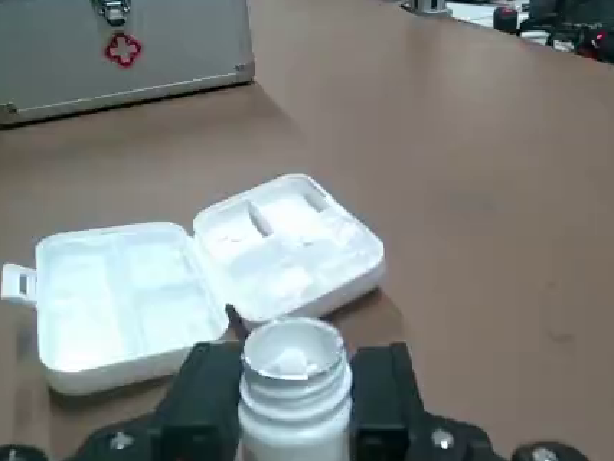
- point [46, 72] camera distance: 498 millimeters
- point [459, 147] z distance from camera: 412 millimeters
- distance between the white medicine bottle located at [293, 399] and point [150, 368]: 124 millimeters
